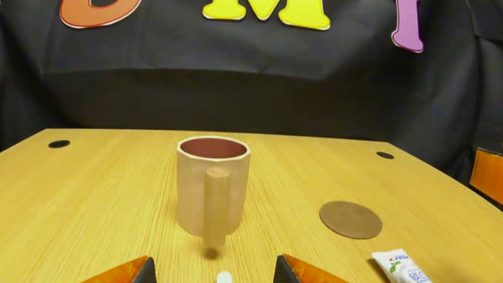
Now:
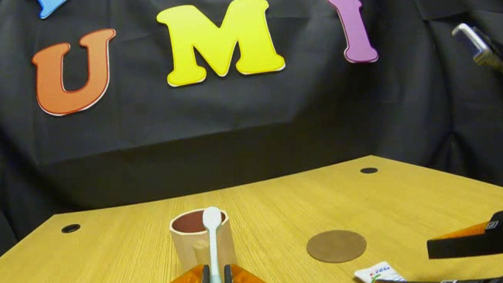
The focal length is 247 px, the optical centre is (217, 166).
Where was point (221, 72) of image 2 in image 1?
[262, 15]
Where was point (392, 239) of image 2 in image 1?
[408, 229]
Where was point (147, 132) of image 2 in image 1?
[167, 59]
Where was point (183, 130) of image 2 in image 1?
[206, 64]
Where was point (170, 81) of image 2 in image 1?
[206, 12]
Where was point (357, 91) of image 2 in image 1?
[393, 76]
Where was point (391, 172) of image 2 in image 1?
[407, 164]
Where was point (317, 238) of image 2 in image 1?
[331, 205]
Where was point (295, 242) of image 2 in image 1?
[307, 204]
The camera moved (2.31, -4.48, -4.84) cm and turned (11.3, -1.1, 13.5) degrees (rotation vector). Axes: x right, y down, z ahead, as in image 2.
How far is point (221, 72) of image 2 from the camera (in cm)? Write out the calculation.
In image 1: (262, 15)
Lens distortion: too large to triangulate
Depth by eye ≈ 61.7 cm
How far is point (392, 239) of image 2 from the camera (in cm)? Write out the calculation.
In image 1: (408, 229)
Lens distortion: too large to triangulate
Depth by eye ≈ 27.9 cm
